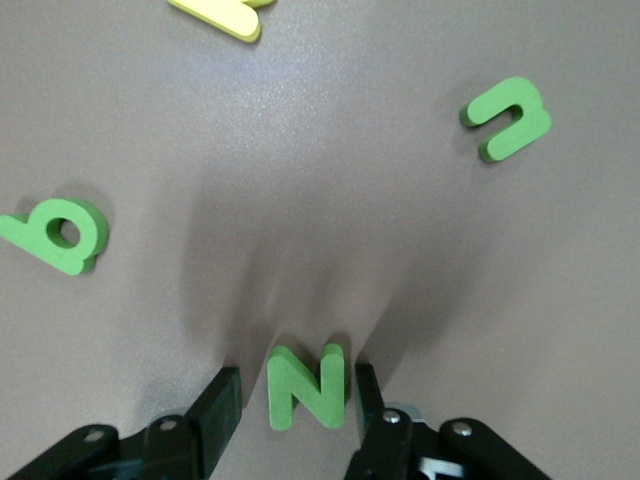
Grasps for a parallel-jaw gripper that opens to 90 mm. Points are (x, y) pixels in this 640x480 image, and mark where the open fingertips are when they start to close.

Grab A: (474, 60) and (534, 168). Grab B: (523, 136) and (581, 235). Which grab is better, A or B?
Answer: A

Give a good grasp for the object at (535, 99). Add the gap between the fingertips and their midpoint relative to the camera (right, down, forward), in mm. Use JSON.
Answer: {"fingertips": [[443, 153], [558, 85]], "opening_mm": 47, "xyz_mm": [63, -43, 136]}

